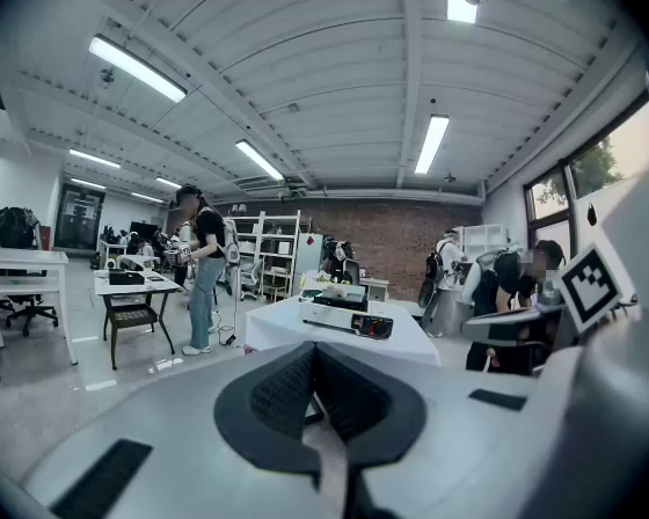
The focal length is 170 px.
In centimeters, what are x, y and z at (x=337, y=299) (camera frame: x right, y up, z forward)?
(5.1, -15.2, 65.4)

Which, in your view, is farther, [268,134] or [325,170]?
[325,170]

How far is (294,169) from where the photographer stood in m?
3.241

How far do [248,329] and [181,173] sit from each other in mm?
5092

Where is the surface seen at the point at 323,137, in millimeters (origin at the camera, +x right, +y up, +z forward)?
(13, 1969, 2477)

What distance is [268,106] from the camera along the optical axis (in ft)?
5.930

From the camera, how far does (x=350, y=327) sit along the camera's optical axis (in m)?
0.593

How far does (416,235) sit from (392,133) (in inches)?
85.37

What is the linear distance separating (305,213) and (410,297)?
123.84 inches

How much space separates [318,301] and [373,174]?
3651 millimetres

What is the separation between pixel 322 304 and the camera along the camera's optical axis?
2.217ft

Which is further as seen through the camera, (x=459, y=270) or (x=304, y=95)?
(x=459, y=270)

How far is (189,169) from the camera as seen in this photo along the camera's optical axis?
3.328 meters

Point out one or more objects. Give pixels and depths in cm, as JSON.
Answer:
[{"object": "stove", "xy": [350, 324], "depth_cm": 59.4}, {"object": "pan", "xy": [343, 294], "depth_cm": 64.2}]

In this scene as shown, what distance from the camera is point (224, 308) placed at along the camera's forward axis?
2759 mm

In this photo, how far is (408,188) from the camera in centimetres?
366.2

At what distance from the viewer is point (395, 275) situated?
144.59 inches
